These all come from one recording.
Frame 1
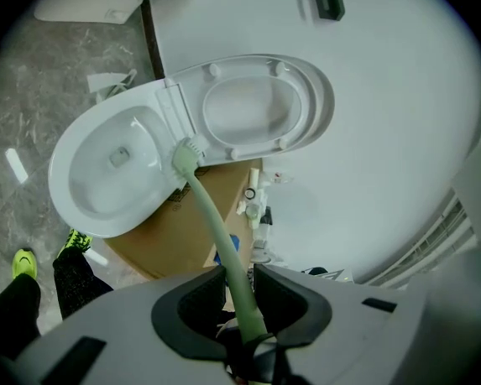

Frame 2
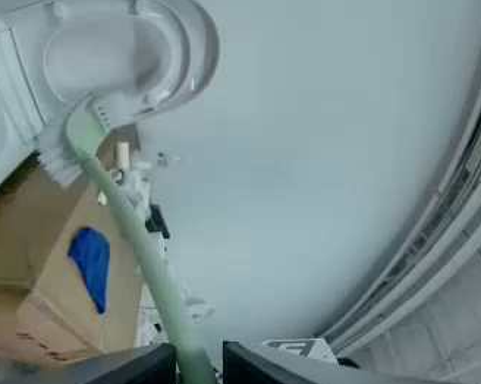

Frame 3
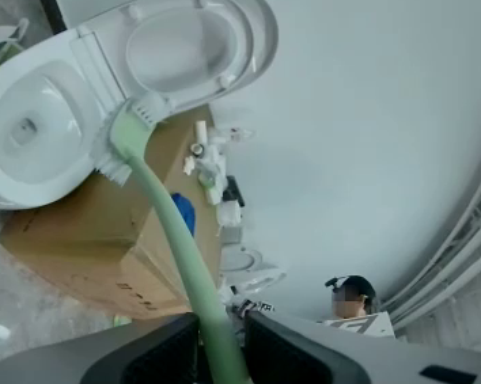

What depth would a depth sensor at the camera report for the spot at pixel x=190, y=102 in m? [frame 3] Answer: 0.689
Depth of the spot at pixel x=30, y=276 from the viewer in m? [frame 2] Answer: 0.249
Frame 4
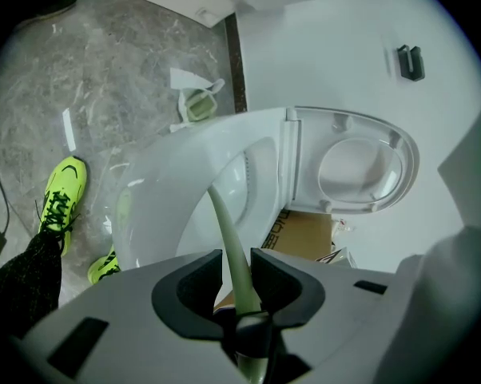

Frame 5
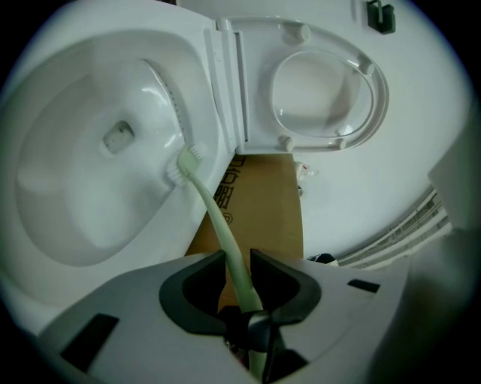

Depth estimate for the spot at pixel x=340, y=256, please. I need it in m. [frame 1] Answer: 1.144
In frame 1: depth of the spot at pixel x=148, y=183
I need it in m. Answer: 0.495
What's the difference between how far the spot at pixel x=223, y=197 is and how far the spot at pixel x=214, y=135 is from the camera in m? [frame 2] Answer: 0.176
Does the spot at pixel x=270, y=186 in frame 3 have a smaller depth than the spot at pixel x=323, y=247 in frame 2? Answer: Yes
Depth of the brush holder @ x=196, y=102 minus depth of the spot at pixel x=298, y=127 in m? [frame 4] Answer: 0.109
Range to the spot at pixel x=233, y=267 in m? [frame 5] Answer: 0.095
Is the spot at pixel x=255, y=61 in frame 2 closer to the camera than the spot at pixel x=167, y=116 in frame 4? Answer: No
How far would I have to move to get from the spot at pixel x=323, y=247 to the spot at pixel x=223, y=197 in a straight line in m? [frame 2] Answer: 0.837
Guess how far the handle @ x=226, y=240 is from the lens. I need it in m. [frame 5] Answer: 0.106
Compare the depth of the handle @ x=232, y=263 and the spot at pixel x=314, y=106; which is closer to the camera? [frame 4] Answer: handle @ x=232, y=263
